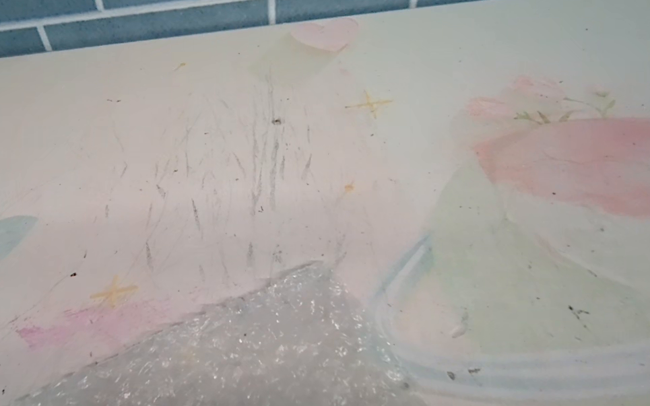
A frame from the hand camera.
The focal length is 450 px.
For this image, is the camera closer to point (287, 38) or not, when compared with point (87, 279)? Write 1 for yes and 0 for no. 0
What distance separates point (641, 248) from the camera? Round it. 10 inches.
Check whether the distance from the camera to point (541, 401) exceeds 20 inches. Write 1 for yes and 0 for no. 0
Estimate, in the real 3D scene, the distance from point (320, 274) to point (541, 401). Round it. 4 inches.
